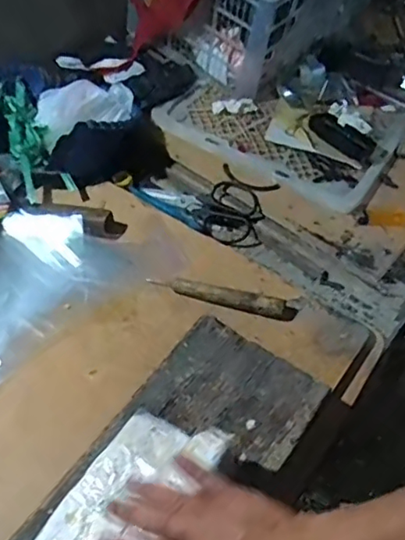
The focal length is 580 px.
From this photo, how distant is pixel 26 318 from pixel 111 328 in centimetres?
10.1

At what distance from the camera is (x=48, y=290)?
0.728m

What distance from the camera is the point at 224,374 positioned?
0.629m

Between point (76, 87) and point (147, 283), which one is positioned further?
point (76, 87)

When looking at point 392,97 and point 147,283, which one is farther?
point 392,97

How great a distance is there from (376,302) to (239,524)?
41.5 cm

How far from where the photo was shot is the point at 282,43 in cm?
94.1

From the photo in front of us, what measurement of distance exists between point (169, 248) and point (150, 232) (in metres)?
0.040

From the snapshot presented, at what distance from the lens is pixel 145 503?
46.1 centimetres

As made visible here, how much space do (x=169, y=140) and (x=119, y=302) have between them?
0.974ft

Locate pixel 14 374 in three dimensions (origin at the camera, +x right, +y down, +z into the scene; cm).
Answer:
(-21.0, 11.8, 64.9)

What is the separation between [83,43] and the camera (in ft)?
3.275

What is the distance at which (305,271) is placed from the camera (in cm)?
80.8

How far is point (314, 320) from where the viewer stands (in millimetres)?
724

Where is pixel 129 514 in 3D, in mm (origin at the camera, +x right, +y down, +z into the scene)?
(-60, 199, 462)

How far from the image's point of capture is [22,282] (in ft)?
2.383

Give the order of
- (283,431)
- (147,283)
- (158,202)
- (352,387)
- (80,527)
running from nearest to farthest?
(80,527) < (283,431) < (352,387) < (147,283) < (158,202)

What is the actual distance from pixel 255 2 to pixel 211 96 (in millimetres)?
178

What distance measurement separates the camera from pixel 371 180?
34.50 inches

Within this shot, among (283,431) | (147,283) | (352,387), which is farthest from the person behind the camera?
(147,283)

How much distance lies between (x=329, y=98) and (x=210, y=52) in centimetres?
21.3

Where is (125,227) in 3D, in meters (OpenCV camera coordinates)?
(-0.107, -0.058, 0.806)

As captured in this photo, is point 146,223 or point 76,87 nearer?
point 146,223
